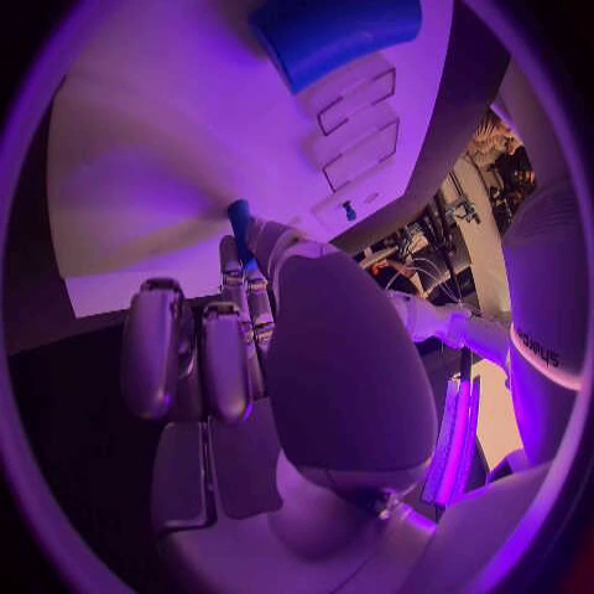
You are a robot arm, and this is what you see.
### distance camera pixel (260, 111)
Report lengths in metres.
0.070

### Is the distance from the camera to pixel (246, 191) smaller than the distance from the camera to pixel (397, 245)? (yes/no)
Yes

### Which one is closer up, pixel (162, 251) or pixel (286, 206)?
pixel (162, 251)

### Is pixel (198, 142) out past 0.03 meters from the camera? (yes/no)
Yes

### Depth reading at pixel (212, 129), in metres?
0.066

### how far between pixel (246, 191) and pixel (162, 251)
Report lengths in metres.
0.090

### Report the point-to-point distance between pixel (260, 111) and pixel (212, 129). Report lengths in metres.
0.028

